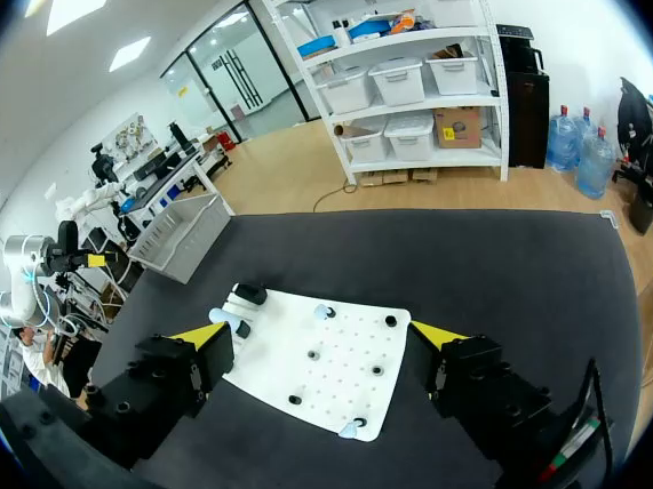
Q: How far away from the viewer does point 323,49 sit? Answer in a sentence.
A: Point 323,49 sits 111 cm from the camera.
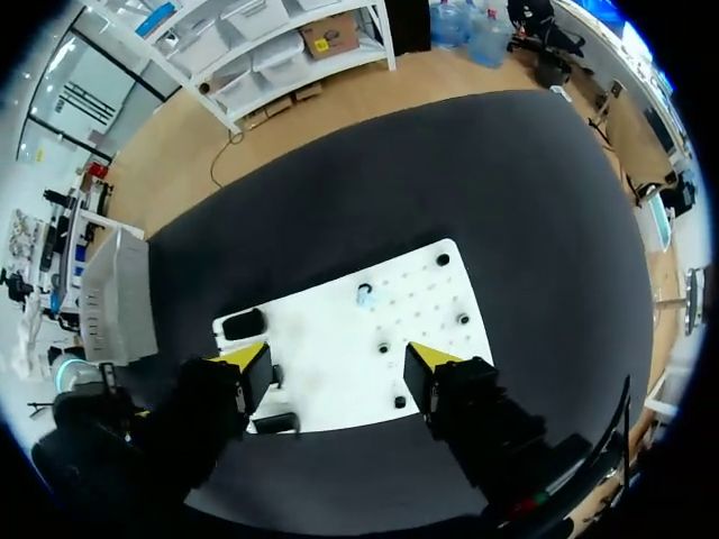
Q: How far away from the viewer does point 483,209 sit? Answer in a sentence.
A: Point 483,209 sits 22 cm from the camera.
